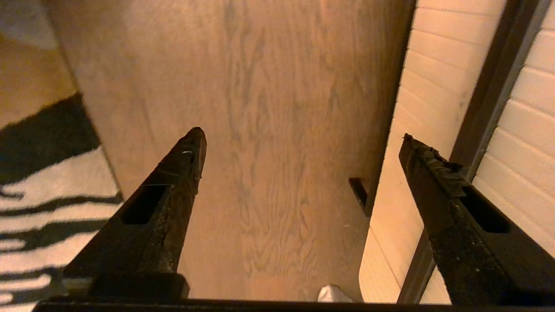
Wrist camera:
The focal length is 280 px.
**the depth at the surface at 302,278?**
0.701 m

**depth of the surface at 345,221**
0.617 m

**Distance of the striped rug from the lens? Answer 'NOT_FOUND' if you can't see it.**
0.481 m

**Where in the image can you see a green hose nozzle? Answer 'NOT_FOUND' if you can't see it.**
NOT_FOUND

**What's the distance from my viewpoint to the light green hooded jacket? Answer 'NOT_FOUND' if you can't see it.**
NOT_FOUND

